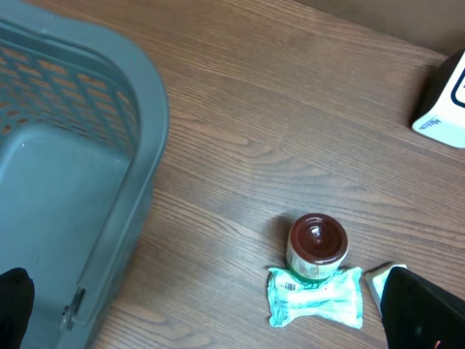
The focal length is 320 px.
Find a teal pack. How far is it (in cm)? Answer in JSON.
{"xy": [328, 299], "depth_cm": 40.9}
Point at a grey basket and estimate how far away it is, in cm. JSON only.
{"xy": [27, 111], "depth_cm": 41.7}
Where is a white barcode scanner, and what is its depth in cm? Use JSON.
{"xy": [462, 110], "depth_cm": 41.6}
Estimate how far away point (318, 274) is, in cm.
37.9
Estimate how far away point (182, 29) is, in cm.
51.7
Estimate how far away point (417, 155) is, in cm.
47.0
